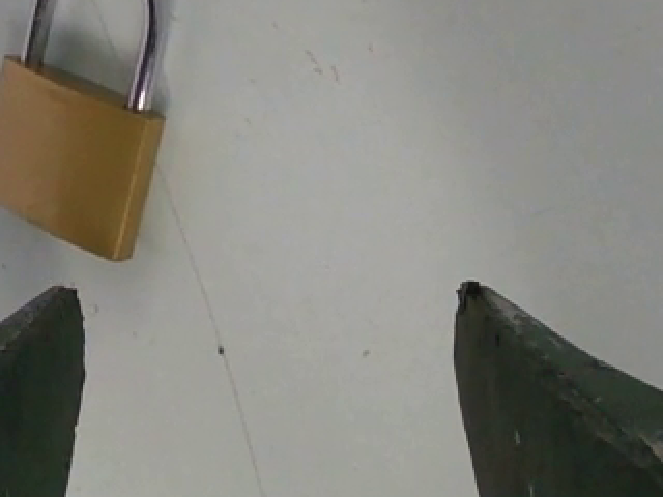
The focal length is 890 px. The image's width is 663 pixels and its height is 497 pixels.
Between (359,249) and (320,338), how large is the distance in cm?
3.2

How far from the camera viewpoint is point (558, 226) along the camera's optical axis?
0.23 meters

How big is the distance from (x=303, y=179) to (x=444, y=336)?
2.40 inches

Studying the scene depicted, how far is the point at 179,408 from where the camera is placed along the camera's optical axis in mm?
303

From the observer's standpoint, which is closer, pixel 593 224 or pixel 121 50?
pixel 593 224

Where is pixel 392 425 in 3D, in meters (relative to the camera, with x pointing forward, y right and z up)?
(0.266, 0.017, -0.052)

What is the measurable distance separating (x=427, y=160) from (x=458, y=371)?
106 mm

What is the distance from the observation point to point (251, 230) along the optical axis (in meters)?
0.28

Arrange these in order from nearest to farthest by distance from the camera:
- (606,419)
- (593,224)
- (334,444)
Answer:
(606,419)
(593,224)
(334,444)

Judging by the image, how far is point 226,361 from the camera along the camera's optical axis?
0.29 m

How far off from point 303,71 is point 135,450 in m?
0.15

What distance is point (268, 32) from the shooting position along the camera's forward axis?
0.856 ft

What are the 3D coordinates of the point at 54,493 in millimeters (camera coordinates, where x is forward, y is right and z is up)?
(125, -39, -35)

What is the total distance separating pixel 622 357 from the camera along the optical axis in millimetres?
232

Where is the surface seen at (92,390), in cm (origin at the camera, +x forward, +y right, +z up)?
(32.0, -8.7, -5.1)

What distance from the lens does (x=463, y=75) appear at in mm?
237

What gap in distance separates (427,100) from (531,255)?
5.0 cm

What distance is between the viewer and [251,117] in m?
0.27

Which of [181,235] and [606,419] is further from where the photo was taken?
[181,235]

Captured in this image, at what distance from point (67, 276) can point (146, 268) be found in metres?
0.04

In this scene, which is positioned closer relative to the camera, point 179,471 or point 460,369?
point 460,369

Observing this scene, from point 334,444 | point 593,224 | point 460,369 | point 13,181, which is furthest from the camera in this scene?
point 13,181

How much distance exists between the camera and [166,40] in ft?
0.91
